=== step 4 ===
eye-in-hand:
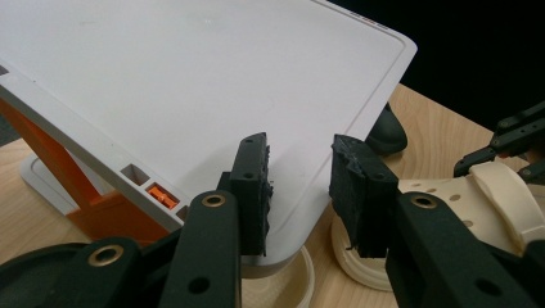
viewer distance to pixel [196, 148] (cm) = 11.9
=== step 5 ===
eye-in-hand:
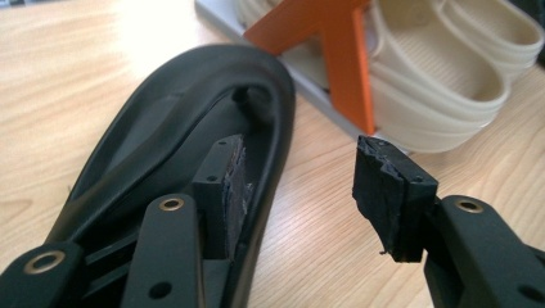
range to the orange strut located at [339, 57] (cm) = 19.3
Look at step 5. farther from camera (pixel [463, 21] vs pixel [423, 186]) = pixel [463, 21]
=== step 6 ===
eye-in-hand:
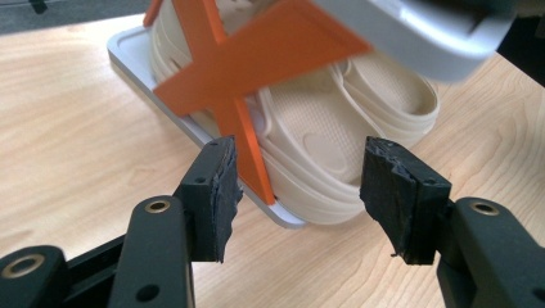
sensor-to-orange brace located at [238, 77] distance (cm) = 15.6
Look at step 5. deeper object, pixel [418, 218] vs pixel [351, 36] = pixel [351, 36]
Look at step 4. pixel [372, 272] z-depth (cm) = 25.3
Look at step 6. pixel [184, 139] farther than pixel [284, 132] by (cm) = 5.7
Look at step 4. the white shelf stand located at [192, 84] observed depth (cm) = 14.9
